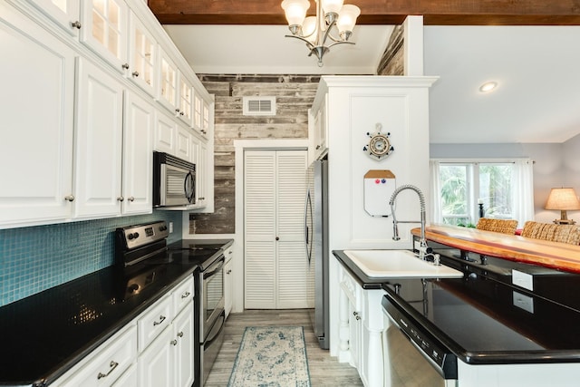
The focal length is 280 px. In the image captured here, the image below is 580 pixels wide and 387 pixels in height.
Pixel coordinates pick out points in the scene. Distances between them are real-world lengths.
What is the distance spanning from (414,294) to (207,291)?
1551mm

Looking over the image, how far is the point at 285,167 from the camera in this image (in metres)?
3.68

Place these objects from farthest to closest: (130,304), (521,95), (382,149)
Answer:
(521,95)
(382,149)
(130,304)

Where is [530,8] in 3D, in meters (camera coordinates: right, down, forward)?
(2.23, -1.71, 2.63)

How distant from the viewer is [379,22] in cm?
271

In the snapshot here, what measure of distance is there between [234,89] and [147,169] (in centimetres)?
209

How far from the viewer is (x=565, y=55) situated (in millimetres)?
3248

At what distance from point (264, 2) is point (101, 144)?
6.50 ft

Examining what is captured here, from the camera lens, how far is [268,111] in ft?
12.0

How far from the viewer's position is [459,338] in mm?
941

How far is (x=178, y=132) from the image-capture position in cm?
257

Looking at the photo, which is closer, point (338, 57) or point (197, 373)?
point (197, 373)

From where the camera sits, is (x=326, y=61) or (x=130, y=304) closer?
(x=130, y=304)

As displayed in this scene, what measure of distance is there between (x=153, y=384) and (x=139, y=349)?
277mm

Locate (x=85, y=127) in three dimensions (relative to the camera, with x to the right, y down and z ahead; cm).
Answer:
(-97, -31, 135)

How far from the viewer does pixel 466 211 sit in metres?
5.90

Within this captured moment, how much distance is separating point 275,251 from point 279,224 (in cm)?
35

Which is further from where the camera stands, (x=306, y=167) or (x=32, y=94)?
(x=306, y=167)

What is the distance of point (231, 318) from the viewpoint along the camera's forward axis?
339 centimetres

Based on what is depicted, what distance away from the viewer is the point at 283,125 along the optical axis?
3.65 m

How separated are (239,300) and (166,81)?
2616mm

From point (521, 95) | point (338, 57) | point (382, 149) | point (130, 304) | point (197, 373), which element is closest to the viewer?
point (130, 304)

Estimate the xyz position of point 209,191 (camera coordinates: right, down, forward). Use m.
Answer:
(-1.00, -0.02, 3.54)
